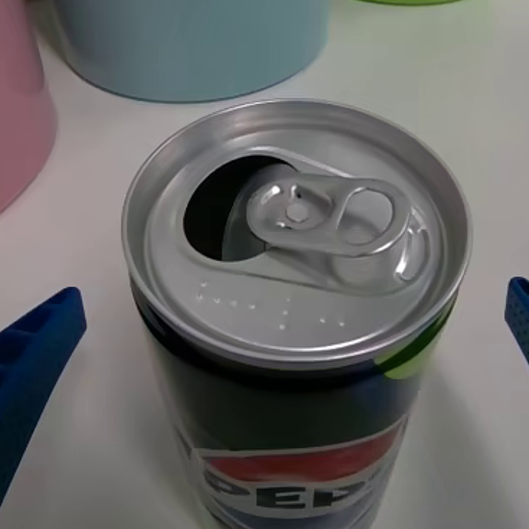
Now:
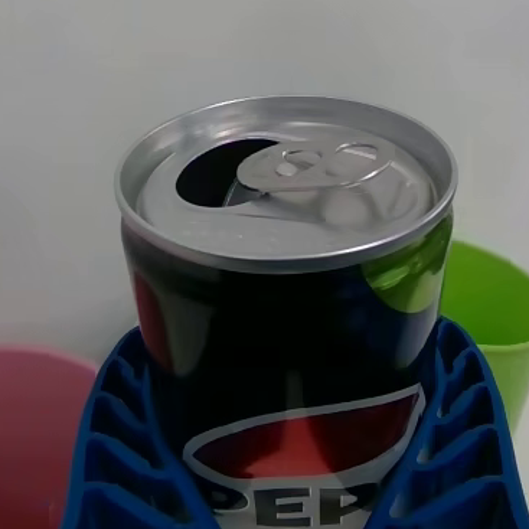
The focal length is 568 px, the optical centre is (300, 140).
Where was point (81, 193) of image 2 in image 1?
out of view
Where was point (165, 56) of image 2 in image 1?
out of view
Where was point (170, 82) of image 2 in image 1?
out of view
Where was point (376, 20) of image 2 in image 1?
out of view
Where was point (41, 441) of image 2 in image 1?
out of view
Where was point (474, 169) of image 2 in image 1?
out of view
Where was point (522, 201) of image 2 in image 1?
out of view
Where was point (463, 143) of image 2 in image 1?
out of view
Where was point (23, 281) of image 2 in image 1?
out of view
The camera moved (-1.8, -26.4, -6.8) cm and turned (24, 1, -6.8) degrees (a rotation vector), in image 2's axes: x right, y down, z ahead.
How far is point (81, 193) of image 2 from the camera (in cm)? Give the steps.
In image 1: out of view, so can't triangulate
Estimated depth ≈ 31.9 cm
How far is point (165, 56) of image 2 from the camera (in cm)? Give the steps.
In image 1: out of view, so can't triangulate
Estimated depth ≈ 32.4 cm
